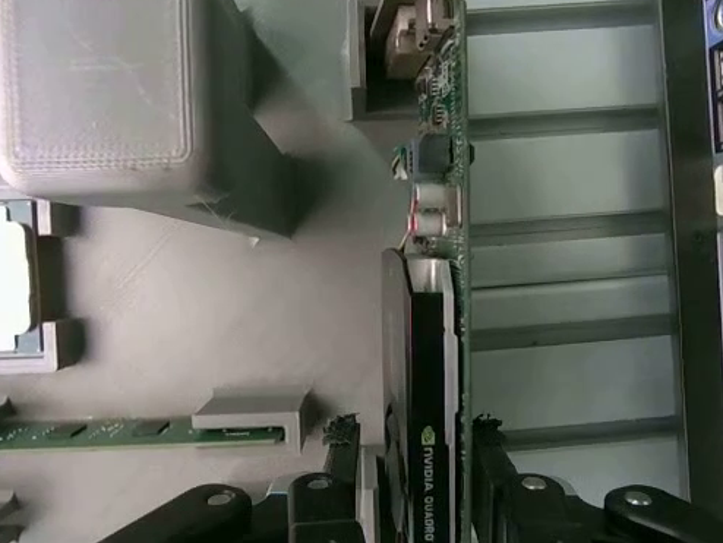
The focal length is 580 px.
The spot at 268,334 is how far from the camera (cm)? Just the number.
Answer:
21.3
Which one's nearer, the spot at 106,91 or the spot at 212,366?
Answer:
spot at 106,91
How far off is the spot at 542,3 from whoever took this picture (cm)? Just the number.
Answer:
21.3
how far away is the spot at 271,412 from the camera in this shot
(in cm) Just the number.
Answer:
19.1
